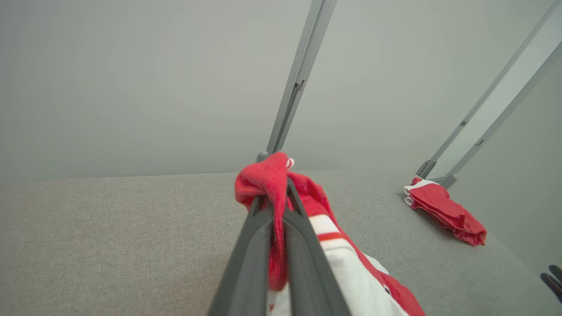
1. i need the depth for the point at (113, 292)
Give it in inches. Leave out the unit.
8.4
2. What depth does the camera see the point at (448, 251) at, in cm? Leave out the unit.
42.5
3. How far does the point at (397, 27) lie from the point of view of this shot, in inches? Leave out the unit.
26.0
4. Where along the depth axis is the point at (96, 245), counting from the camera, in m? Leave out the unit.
0.245
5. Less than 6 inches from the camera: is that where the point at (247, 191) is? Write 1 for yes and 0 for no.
1
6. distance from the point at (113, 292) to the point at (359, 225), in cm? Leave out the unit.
37.4
